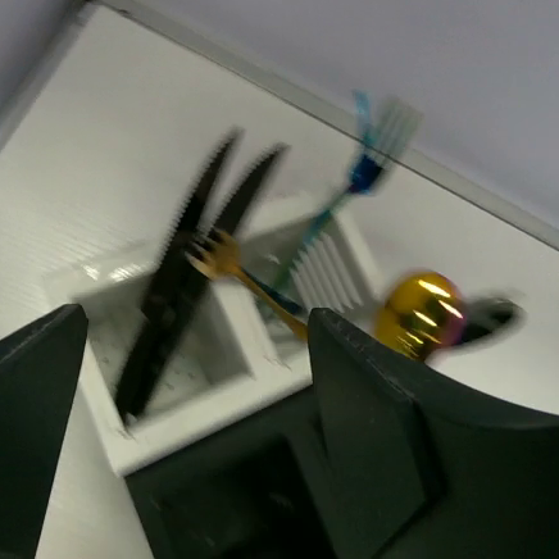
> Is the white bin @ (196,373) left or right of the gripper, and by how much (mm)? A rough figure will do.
left: 9 millimeters
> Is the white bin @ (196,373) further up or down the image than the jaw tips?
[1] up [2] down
2
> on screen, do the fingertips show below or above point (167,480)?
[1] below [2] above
2
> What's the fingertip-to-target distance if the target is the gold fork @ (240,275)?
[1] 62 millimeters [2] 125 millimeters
2
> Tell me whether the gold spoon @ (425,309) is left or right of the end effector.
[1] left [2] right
2
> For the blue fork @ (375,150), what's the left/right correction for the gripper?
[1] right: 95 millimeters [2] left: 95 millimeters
1
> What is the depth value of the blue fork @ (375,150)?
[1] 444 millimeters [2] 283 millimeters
2
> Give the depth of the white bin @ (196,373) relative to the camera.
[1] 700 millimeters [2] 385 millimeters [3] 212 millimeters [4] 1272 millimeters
2
